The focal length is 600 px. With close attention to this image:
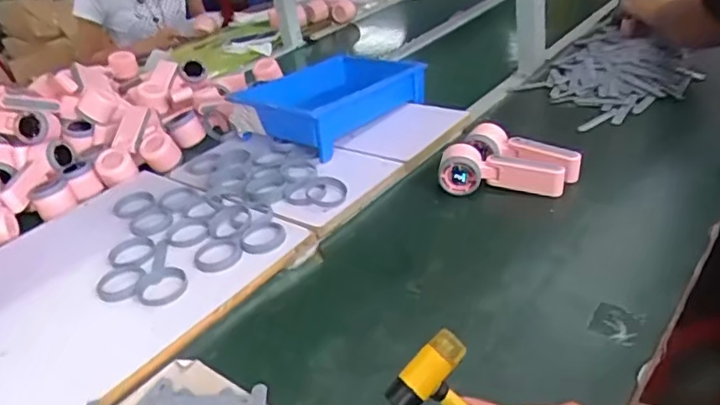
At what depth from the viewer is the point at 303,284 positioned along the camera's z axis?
2.280 ft

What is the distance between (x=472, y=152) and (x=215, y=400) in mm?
468

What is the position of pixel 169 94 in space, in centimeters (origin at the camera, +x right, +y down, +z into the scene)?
(-36.6, -20.8, 115.2)

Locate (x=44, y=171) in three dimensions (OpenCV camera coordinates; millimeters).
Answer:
(-533, -53, 1014)

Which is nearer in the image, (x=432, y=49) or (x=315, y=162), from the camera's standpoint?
(x=315, y=162)

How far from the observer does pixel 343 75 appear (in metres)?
1.204

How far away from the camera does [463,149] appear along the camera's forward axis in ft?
2.707

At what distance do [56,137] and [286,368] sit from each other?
713mm

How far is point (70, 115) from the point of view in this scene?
108.7 cm

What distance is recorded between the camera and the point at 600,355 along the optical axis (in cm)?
56.5

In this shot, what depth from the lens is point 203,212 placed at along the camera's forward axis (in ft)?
2.761

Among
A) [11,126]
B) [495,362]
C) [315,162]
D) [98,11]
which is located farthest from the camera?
[98,11]

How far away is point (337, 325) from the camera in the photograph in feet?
2.099

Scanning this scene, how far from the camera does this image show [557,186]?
0.793 metres

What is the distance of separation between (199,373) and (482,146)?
0.479 m

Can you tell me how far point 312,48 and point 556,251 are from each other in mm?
1253

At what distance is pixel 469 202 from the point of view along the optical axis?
0.816m

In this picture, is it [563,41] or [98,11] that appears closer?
[563,41]

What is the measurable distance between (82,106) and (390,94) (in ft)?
1.838

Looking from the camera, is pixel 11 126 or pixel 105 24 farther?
pixel 105 24

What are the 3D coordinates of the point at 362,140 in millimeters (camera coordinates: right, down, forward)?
(4, -108, 1049)

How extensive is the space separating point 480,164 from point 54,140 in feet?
2.350

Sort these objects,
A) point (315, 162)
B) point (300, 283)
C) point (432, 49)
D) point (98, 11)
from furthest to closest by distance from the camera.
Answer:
point (98, 11)
point (432, 49)
point (315, 162)
point (300, 283)
